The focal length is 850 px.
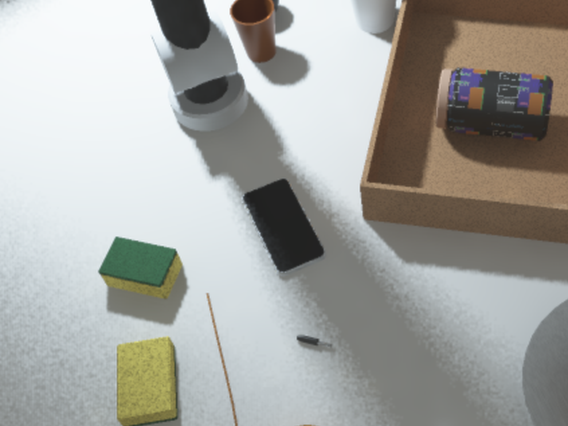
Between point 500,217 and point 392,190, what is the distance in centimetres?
14.0

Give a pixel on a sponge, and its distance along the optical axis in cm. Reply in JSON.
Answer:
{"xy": [141, 268], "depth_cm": 108.3}

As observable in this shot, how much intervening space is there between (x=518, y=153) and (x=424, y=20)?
0.29 meters

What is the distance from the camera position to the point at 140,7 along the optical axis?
1.42 meters

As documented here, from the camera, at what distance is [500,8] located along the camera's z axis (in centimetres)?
127.6

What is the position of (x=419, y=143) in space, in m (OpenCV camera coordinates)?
(0.190, -0.098, 1.179)

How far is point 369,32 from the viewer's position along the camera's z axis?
1317mm

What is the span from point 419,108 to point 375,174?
5.82 inches

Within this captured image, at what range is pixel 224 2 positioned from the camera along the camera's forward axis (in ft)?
4.59

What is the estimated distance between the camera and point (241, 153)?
1.22 metres

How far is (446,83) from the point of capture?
1.12 m

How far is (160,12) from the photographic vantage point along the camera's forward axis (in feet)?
3.66

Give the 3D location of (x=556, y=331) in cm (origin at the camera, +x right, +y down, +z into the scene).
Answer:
(32.5, 14.0, 97.8)

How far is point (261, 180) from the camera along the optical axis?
118.3 centimetres
